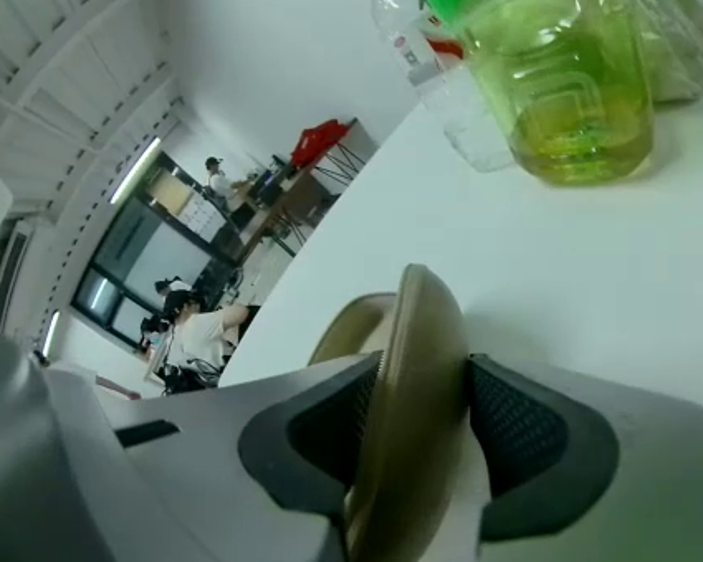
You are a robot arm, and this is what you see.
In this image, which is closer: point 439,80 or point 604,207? Point 604,207
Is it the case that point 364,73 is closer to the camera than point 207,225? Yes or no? Yes
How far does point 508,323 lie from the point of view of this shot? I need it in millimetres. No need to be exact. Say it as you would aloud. One hundred forty-five millimetres
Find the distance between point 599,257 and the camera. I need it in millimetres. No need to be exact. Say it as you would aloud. One hundred seven millimetres
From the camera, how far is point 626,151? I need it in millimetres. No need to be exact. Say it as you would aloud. Eighty-one millimetres
